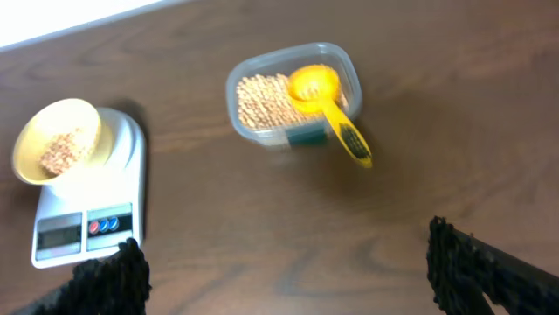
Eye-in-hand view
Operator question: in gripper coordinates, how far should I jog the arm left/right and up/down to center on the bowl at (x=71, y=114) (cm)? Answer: 29.1 cm to the left and 3.9 cm down
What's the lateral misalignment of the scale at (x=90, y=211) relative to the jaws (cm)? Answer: 25.3 cm to the left
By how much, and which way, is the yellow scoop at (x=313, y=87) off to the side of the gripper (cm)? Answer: 4.5 cm to the right
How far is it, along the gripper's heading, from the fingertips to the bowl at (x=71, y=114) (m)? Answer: roughly 0.309 m
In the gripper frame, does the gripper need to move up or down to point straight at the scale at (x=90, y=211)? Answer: down
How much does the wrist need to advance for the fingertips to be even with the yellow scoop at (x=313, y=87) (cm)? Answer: roughly 29.9 cm
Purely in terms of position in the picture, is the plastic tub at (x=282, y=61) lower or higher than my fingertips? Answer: higher
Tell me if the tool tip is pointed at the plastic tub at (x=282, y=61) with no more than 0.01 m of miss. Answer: nope
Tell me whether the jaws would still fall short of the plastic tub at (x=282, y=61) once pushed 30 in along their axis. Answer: nope
